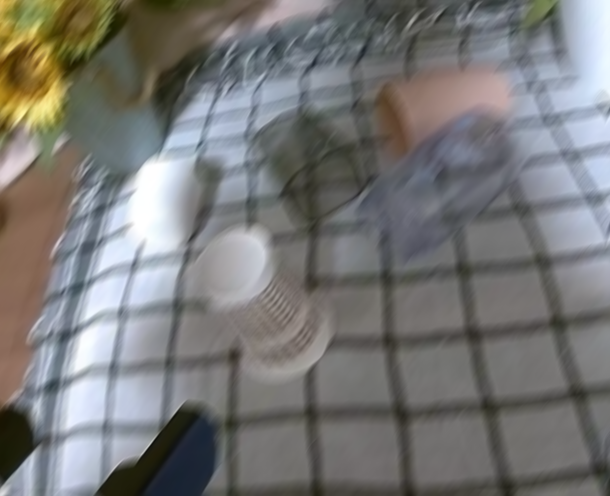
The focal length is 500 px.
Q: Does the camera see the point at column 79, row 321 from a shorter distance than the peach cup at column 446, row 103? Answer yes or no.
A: no
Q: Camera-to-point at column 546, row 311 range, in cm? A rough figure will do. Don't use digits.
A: thirty-one centimetres
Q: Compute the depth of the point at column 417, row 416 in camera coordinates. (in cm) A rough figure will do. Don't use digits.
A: thirty centimetres
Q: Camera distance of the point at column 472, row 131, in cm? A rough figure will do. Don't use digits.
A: thirty-four centimetres
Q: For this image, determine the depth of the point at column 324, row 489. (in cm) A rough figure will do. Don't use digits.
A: twenty-nine centimetres
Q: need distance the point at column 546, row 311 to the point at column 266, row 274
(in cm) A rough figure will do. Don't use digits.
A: nineteen centimetres
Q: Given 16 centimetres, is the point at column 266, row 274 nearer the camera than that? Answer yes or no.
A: no
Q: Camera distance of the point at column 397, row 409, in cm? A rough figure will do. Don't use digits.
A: thirty centimetres
